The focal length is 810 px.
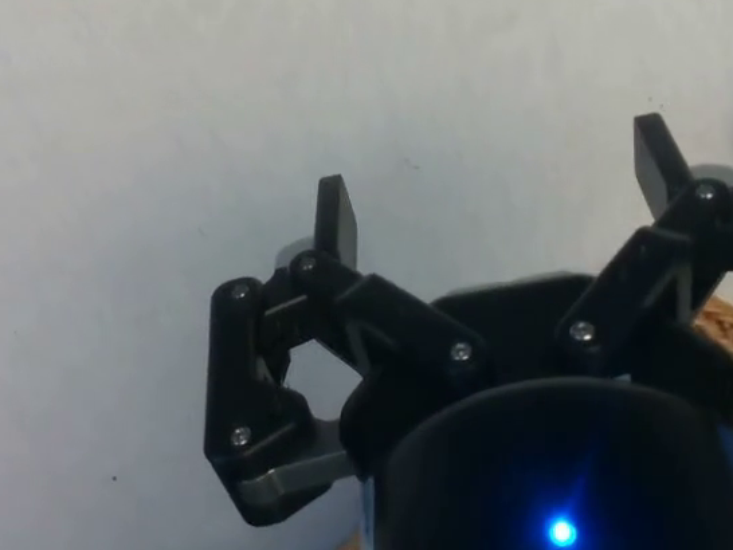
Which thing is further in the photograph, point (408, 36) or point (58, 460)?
point (58, 460)

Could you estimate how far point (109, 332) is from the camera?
0.425m

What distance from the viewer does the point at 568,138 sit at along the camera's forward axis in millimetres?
386

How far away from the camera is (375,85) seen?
0.378 metres

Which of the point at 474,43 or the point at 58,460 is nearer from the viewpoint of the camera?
the point at 474,43

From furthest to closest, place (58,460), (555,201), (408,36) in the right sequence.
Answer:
(58,460) > (555,201) > (408,36)

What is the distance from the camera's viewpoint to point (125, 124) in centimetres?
38.7

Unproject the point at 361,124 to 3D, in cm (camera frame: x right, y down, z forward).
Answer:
(-0.2, -7.1, 38.5)

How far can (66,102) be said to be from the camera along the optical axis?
0.383 meters

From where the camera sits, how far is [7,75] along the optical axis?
37.9 centimetres

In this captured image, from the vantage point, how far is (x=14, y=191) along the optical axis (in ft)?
1.309

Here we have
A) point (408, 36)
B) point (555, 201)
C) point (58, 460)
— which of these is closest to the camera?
point (408, 36)

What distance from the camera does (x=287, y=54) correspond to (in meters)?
0.374

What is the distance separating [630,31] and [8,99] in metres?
0.286

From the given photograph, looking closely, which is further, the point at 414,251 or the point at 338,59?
the point at 414,251

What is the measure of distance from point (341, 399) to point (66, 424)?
150mm

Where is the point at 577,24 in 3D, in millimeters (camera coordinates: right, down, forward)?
(95, -112, 368)

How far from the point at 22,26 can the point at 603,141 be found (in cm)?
27.1

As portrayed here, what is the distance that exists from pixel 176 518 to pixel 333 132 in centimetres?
23.9

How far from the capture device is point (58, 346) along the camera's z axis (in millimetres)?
429

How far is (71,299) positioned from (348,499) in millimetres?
185

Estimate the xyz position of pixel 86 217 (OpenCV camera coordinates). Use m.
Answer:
(-0.137, -0.028, 0.403)

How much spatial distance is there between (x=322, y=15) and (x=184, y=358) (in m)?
0.188
